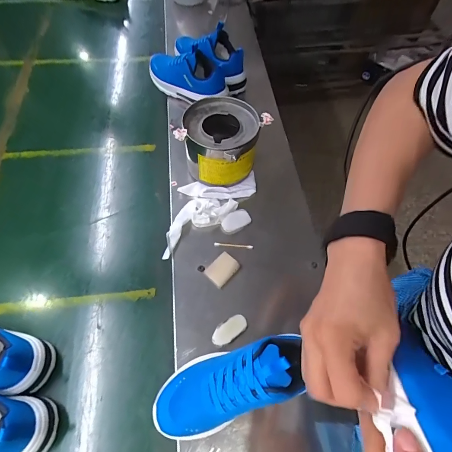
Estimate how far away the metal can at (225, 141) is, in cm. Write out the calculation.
Opposite edges: (221, 96), (221, 186)
Real size ≈ 17.8 cm
Size in pixels = 186 - 96 = 90 px
Focal length ≈ 310 px
Depth = focal length · real size / size in pixels = 310 · 17.8 / 90 = 61.3 cm
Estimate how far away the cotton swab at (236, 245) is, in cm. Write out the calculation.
Opposite edges: (213, 244), (253, 247)
Real size ≈ 7.3 cm
Size in pixels = √((253 - 213)² + (247 - 244)²) = 40 px
Depth = focal length · real size / size in pixels = 310 · 7.3 / 40 = 56.6 cm
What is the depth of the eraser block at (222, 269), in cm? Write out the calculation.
Opposite edges: (211, 281), (234, 258)
Real size ≈ 5.7 cm
Size in pixels = √((234 - 211)² + (281 - 258)²) = 33 px
Depth = focal length · real size / size in pixels = 310 · 5.7 / 33 = 53.5 cm
